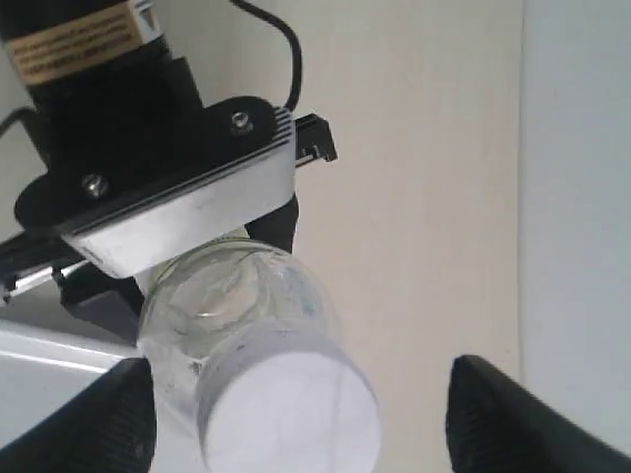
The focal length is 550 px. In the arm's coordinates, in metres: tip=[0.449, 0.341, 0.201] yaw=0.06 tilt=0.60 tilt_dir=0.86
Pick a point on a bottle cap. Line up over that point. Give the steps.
Bottle cap: at (288, 439)
Going straight down, the gripper lands at: (304, 398)
Error right in the picture ≈ -0.004 m
Error up in the picture ≈ -0.008 m
Picture right, in the arm's axes = (cos(yaw), sin(yaw)) = (cos(0.06), sin(0.06)) = (0.998, 0.060)
Picture up, in the arm's axes = (-sin(yaw), cos(yaw)) = (-0.060, 0.998)
Move = error right × picture right + error up × picture up = -0.004 × (0.998, 0.060) + (-0.008) × (-0.060, 0.998) = (-0.004, -0.008) m
New position = tip + move = (0.449, 0.341) + (-0.004, -0.008) = (0.445, 0.333) m
Length of the move = √((-0.004)² + (-0.008)²) = 0.009 m
Lined up to begin with (within 0.02 m)? 0.009 < 0.02, so yes
